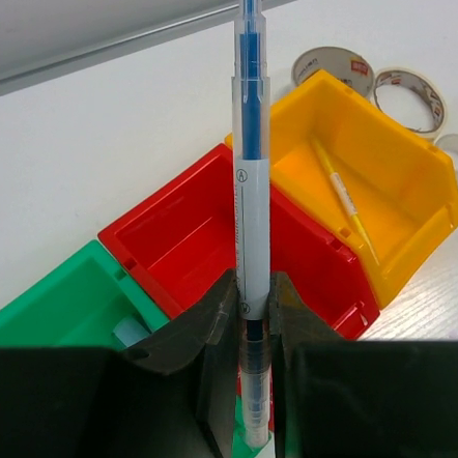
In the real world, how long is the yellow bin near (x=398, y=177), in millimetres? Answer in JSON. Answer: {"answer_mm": 179}
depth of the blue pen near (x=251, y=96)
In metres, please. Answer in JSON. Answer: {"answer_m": 0.107}
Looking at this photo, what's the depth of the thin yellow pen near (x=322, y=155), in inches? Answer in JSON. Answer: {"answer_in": 15.8}
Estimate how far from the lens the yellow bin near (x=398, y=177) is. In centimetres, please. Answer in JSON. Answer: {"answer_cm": 35.8}
